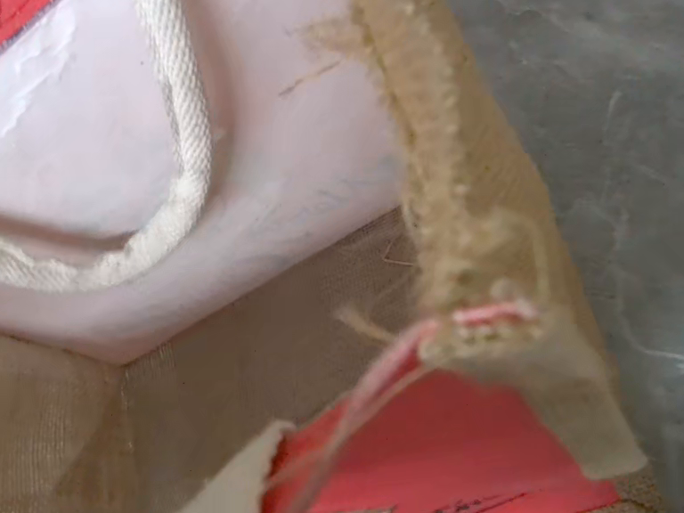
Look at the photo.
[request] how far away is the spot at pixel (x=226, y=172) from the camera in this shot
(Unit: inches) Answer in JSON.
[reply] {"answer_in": 9.3}
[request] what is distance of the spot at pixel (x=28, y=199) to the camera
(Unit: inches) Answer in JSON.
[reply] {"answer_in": 8.0}
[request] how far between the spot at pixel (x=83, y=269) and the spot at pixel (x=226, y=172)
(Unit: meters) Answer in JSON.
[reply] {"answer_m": 0.066}
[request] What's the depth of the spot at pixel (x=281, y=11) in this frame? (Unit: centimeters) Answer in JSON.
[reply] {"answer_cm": 18.0}
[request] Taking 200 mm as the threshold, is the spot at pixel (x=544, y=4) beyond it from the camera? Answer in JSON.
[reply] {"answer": true}
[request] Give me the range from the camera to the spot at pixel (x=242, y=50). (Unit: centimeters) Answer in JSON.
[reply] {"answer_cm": 18.8}
